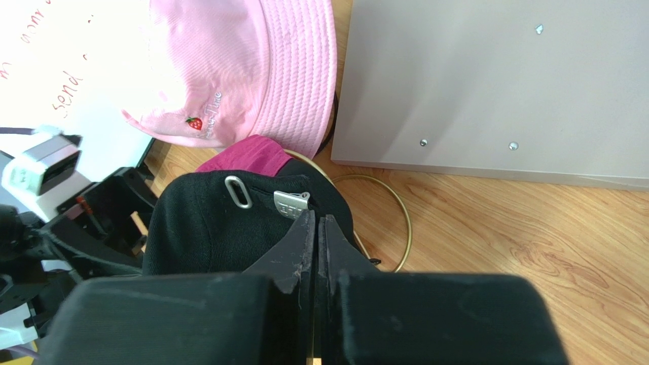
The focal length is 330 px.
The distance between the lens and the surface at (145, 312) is 1.3 inches.
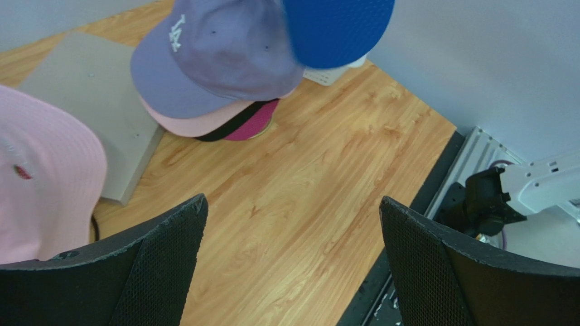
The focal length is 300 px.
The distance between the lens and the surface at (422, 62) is 27.9 inches.
